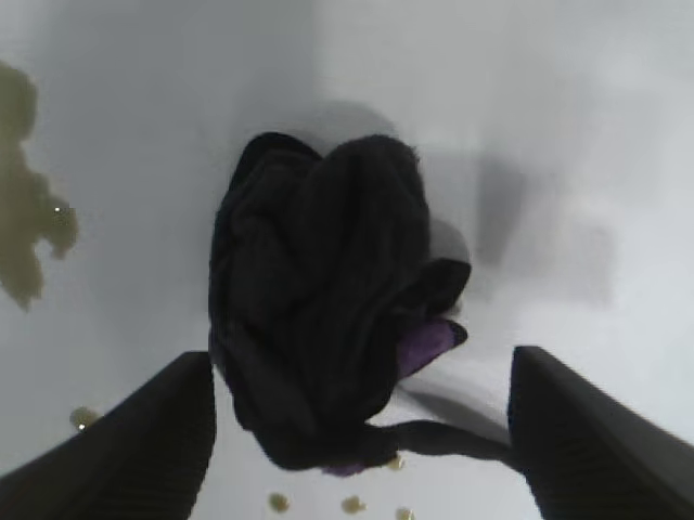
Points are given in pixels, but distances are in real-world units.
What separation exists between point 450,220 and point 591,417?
2.94 inches

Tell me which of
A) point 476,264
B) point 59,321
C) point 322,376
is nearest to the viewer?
point 322,376

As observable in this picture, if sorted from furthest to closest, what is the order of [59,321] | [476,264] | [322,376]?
[59,321] > [476,264] > [322,376]

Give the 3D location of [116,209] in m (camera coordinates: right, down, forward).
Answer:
(-0.074, -0.012, 0.176)

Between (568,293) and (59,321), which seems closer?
(568,293)

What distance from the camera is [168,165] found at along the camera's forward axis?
6.65 inches

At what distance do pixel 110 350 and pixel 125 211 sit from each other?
1.91 inches

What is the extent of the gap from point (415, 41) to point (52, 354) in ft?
0.52

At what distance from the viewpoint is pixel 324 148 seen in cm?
15.6

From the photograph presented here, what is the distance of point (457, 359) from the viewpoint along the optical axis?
0.524 feet

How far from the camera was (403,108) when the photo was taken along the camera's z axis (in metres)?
0.15

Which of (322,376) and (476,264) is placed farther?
(476,264)

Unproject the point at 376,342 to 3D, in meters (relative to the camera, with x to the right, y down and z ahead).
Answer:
(0.006, 0.022, 0.126)

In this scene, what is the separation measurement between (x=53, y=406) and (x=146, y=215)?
8.2 cm

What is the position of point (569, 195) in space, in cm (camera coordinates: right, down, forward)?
(5.7, -1.4, 14.5)

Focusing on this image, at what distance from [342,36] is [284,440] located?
0.10 metres

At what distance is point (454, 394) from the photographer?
162 mm

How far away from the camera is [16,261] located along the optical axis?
0.622 feet

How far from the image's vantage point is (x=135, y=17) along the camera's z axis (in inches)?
6.42

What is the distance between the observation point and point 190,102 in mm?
163

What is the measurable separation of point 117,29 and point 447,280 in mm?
120

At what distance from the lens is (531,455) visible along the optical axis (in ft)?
0.35

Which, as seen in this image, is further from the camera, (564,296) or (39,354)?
(39,354)
